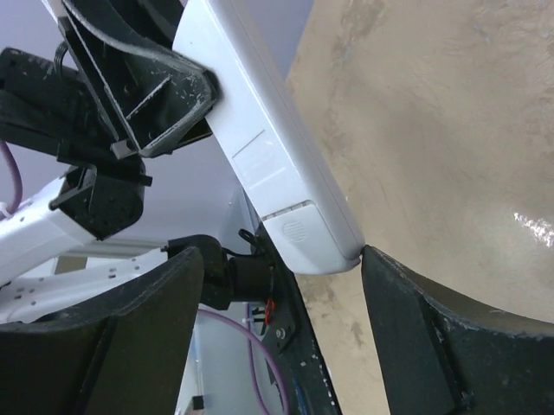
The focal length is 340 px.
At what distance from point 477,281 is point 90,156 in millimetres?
317

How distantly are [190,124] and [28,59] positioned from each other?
0.557ft

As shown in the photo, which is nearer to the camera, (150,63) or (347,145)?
(150,63)

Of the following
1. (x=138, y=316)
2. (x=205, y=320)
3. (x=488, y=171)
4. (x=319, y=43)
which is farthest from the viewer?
(x=205, y=320)

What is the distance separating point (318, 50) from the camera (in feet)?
1.507

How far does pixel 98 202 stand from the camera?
315 millimetres

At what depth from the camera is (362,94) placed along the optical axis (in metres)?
0.358

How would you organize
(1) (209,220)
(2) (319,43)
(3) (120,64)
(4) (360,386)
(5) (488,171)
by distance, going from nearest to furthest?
(3) (120,64)
(5) (488,171)
(4) (360,386)
(2) (319,43)
(1) (209,220)

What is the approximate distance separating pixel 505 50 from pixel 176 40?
0.205 m

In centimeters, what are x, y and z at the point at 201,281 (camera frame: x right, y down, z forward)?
(-3.6, 3.0, 14.9)

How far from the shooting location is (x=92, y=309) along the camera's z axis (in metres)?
0.081

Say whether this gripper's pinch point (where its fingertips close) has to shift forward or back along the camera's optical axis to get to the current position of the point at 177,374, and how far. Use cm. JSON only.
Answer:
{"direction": "back", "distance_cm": 3.3}

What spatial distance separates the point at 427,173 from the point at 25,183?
0.645 m

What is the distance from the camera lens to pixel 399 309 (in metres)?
0.098

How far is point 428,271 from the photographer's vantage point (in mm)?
257

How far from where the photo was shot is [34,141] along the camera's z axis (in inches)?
10.68

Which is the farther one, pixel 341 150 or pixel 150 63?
pixel 341 150

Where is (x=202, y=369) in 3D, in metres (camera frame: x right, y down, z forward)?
(-0.198, 0.384, 0.827)

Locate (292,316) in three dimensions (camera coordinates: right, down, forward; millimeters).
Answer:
(10, 130, 425)

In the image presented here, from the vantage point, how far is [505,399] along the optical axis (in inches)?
2.19

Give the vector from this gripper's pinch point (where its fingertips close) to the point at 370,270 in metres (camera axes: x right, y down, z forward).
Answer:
(0.035, 0.004, -0.017)

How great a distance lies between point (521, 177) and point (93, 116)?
309 mm

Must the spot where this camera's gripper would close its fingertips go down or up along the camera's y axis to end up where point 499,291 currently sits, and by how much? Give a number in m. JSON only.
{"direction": "down", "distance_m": 0.031}

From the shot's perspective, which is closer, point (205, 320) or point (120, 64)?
point (120, 64)

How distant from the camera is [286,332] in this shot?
1.419ft

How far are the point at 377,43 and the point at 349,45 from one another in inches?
2.20

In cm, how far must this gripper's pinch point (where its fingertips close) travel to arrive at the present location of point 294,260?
2.3
